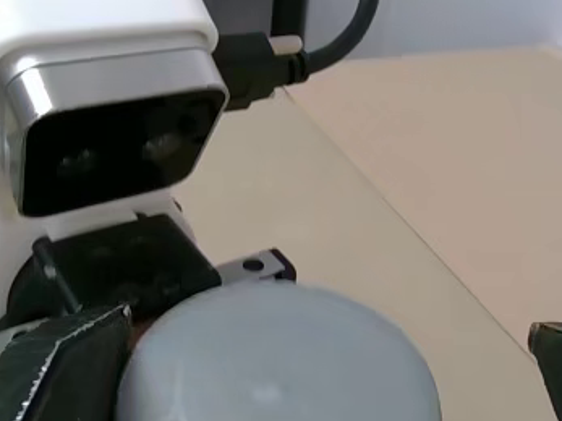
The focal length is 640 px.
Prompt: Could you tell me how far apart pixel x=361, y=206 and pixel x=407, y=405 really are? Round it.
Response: 16 inches

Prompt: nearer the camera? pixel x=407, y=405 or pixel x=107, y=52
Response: pixel x=407, y=405

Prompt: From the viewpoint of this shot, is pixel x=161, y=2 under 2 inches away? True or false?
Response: false

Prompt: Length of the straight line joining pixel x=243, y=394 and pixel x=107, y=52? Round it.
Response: 3 inches

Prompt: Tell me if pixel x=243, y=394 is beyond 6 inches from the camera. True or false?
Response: false

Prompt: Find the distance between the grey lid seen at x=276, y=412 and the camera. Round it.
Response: 3 inches

